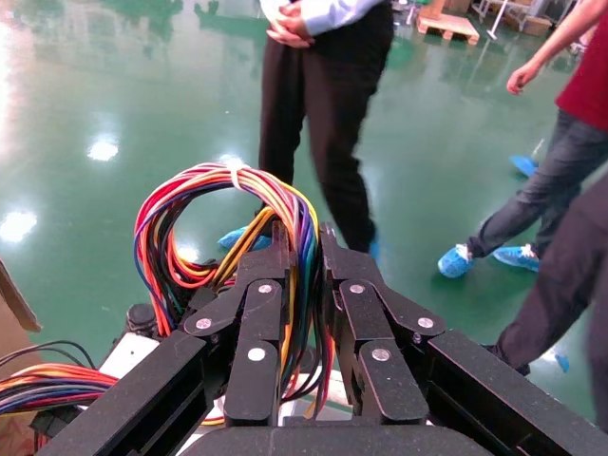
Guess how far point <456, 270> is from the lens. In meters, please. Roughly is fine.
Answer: 1.86 m
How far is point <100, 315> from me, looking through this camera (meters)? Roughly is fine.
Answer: 1.39 m
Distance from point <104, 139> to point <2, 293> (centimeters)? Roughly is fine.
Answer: 217 cm
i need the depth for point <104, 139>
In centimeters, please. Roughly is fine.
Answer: 223 cm
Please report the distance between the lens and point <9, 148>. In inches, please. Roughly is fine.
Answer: 78 in
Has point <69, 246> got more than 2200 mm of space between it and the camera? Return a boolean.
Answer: False
